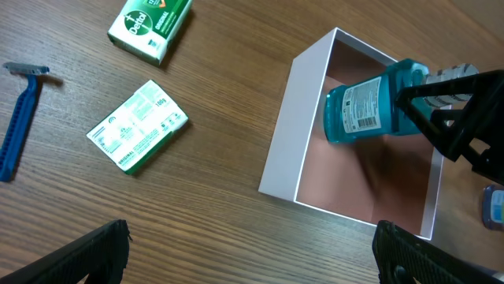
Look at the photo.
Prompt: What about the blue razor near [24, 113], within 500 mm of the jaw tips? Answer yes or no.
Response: yes

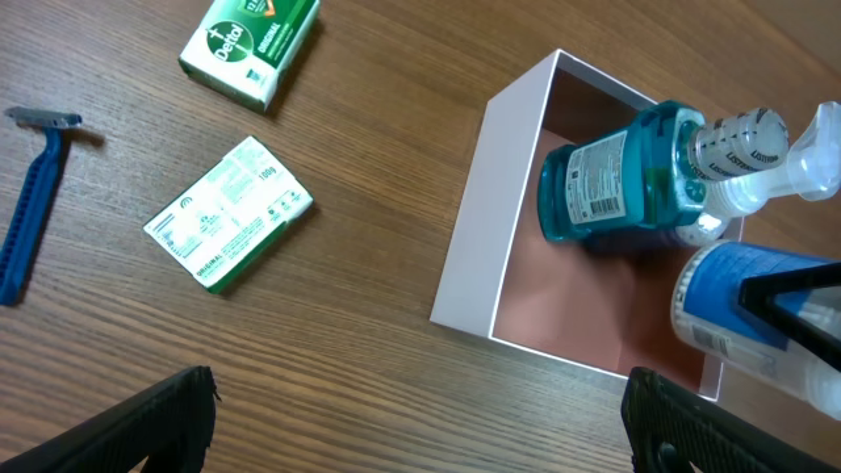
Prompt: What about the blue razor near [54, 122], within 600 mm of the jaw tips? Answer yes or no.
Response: yes

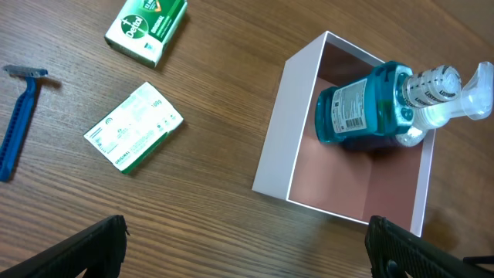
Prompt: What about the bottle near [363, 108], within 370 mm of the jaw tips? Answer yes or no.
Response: yes

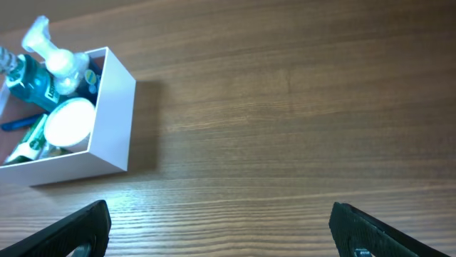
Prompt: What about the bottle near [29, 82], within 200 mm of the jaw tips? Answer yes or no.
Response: no

